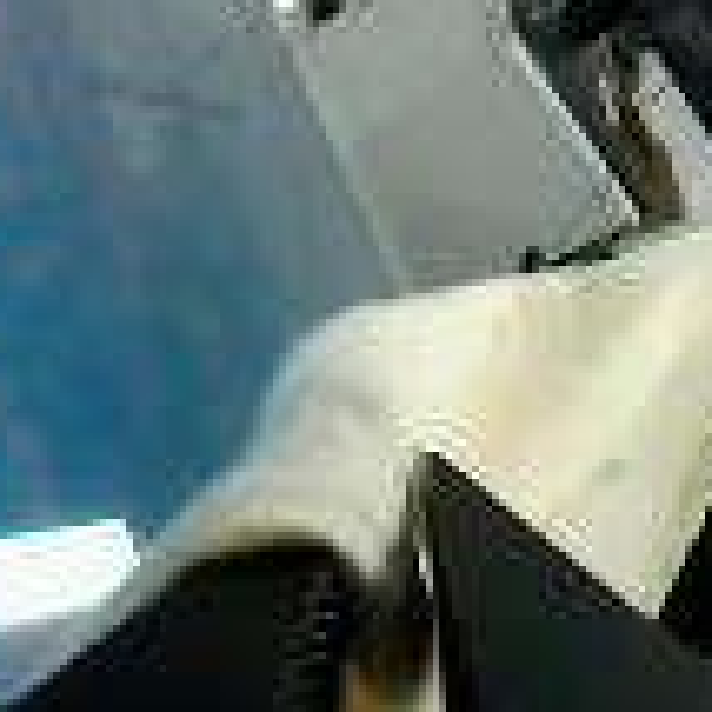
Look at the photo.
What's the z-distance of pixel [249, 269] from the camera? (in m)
1.041
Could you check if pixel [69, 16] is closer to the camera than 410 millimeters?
no
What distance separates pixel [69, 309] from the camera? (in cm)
83.7
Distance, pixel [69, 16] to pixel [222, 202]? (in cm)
15.9
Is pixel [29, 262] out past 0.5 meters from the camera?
yes
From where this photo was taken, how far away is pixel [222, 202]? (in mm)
1044
